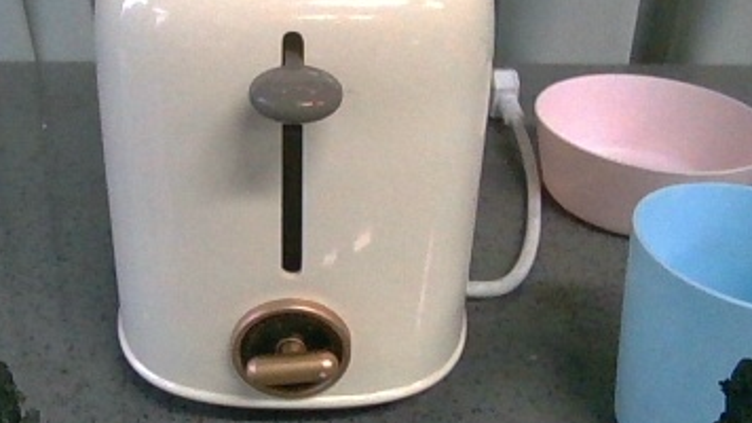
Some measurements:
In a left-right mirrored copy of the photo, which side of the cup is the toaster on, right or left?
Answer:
right
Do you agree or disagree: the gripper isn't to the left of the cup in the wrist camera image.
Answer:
disagree
